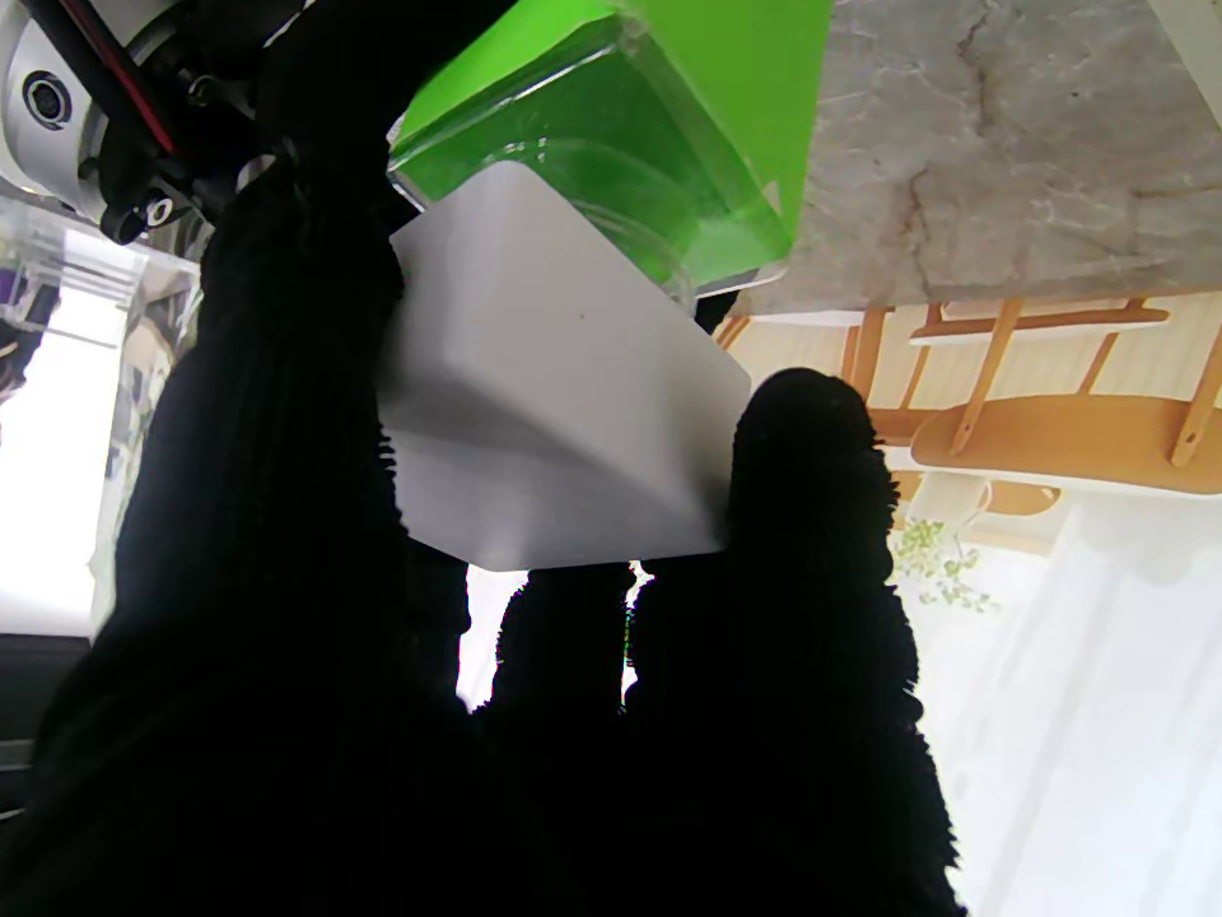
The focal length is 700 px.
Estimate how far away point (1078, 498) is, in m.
0.392
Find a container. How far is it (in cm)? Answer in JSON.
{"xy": [620, 127], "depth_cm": 12.1}
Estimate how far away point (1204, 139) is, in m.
0.265
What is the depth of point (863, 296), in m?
0.500
